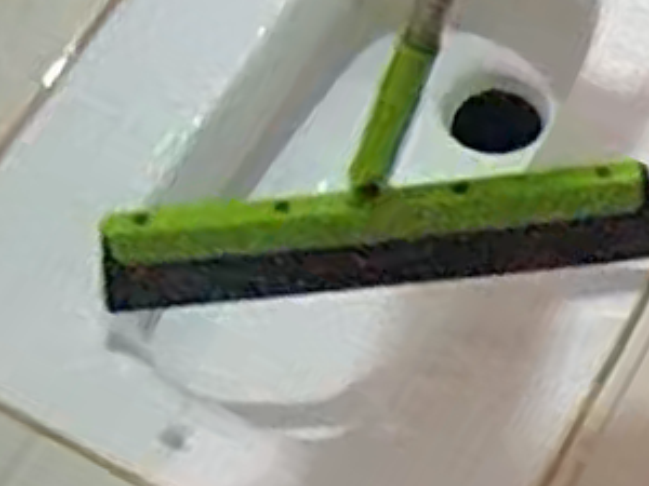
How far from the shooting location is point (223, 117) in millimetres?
960

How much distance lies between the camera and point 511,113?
111.9 cm

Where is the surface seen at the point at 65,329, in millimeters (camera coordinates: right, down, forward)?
(-172, 58, 964)

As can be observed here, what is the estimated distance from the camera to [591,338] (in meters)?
0.818

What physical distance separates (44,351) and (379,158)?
0.322 meters

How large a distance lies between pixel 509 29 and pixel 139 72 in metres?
0.316

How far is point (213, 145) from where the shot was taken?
96.3cm

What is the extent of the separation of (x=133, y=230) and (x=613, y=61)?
0.336 meters

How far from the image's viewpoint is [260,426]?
84.8cm

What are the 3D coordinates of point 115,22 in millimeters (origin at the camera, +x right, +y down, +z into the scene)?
(-139, -149, 953)

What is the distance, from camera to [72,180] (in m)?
0.956

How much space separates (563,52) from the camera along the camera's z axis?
114.7 centimetres

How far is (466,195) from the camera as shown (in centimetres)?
76.3

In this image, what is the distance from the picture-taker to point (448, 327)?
86.2 cm

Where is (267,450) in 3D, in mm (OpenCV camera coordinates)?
(-33, 124, 838)
